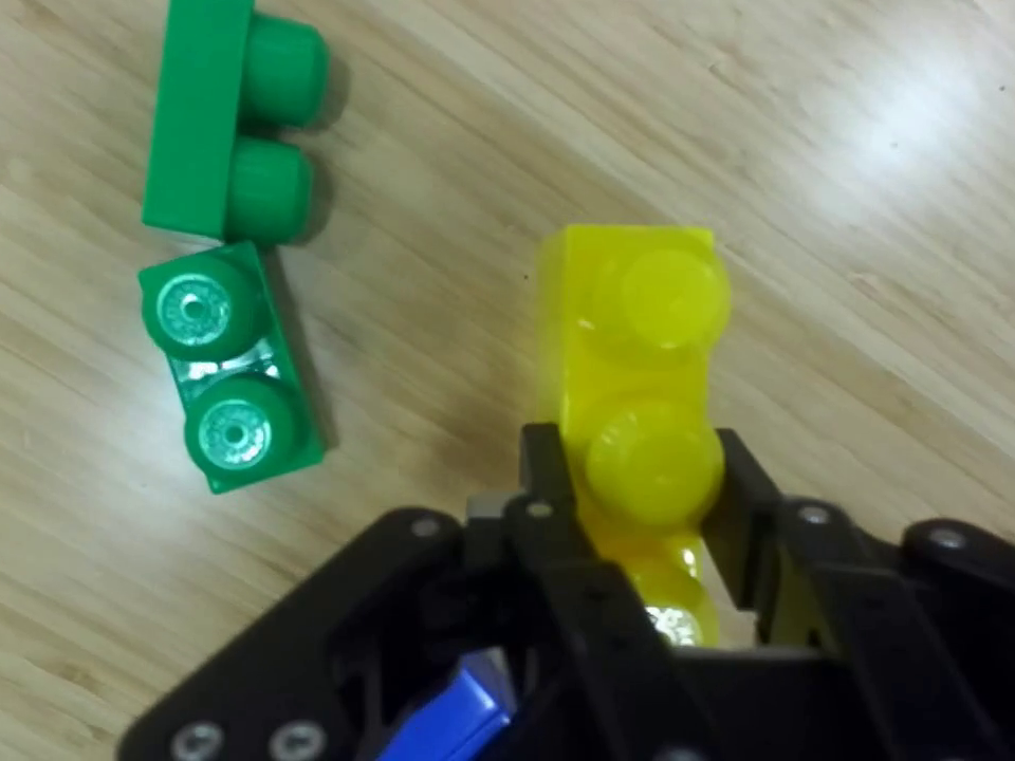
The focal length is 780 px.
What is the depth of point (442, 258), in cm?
23.0
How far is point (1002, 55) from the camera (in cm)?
25.2
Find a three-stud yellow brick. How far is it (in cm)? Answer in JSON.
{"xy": [643, 364], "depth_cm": 15.7}
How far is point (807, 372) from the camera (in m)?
0.25
